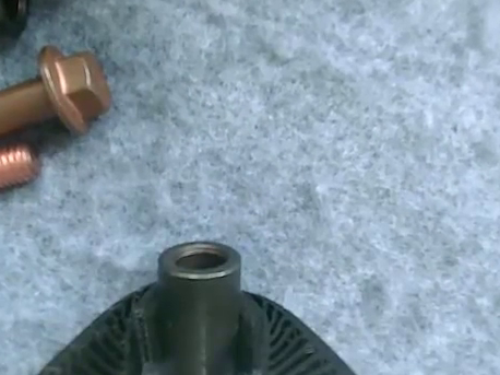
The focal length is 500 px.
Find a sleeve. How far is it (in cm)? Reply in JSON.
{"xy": [197, 316], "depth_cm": 10.5}
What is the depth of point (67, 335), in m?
0.133
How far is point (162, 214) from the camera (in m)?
0.133
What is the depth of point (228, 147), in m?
0.133
